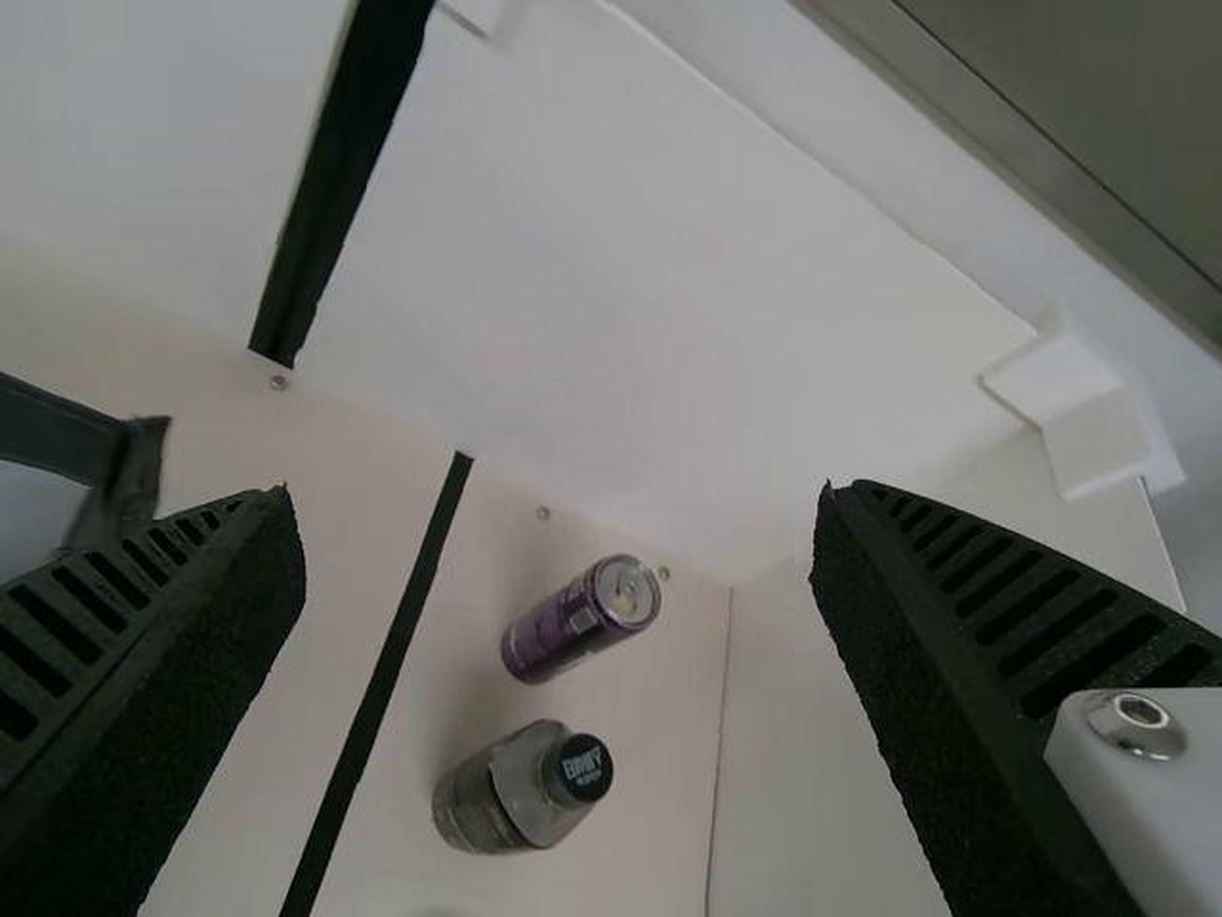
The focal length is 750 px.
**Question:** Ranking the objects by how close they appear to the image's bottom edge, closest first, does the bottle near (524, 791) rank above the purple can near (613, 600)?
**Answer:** Yes

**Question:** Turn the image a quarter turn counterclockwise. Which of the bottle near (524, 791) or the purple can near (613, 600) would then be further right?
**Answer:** The bottle

